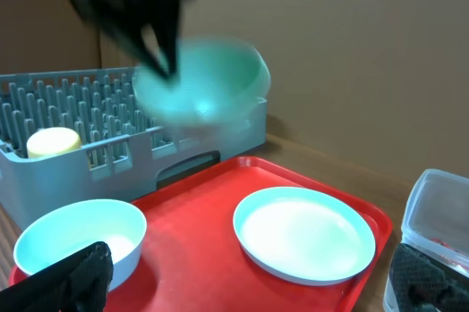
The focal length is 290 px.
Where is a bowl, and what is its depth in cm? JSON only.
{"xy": [107, 221], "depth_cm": 34.4}
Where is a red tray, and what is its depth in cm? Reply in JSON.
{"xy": [197, 274], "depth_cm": 31.8}
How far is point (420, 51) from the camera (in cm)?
50.7
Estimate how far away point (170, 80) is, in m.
0.282
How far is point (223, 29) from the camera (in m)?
0.749
